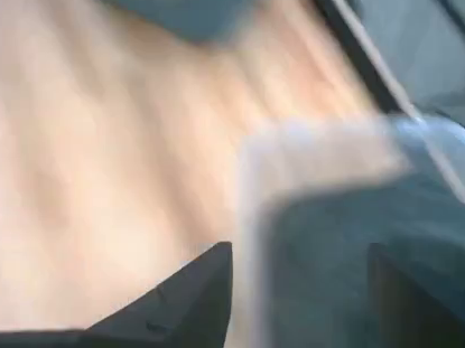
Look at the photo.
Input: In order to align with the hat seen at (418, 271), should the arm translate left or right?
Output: right
